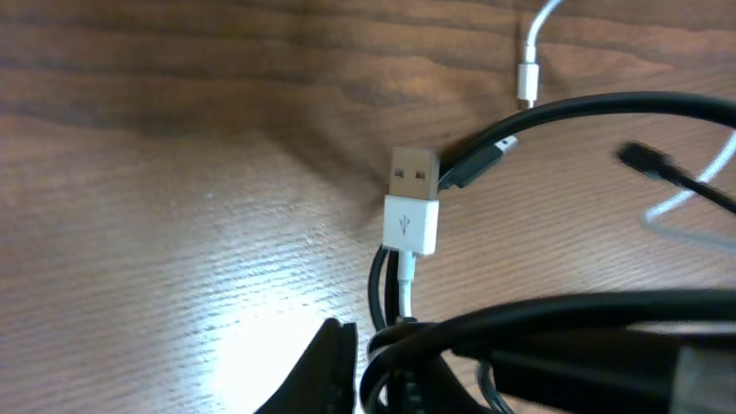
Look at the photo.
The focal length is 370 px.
camera to pixel (676, 220) longer than camera to pixel (587, 156)?
=> Yes.
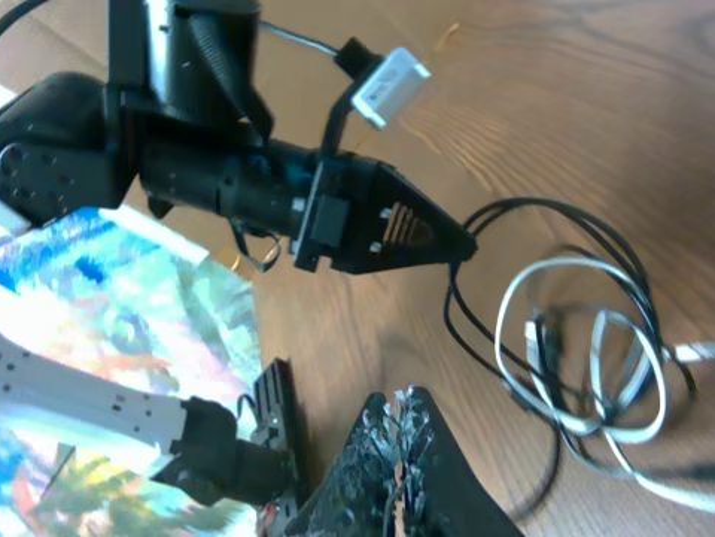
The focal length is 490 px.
camera to pixel (545, 172) longer than camera to pixel (289, 73)?
=> No.
